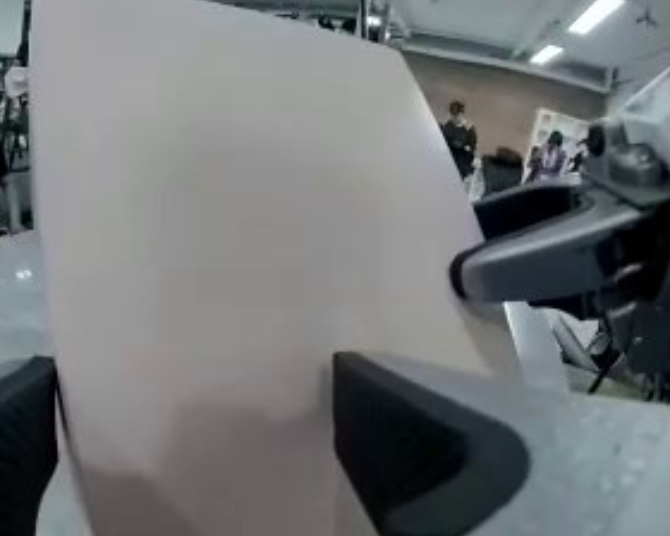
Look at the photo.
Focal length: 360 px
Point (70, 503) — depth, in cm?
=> 16.9 centimeters
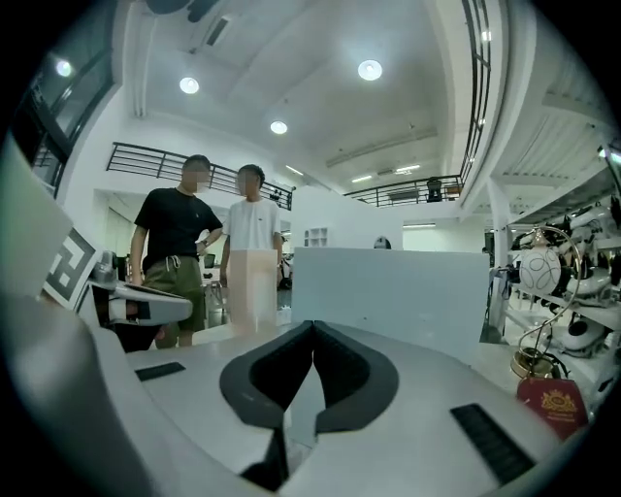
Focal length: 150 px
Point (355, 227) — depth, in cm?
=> 392.2 centimeters
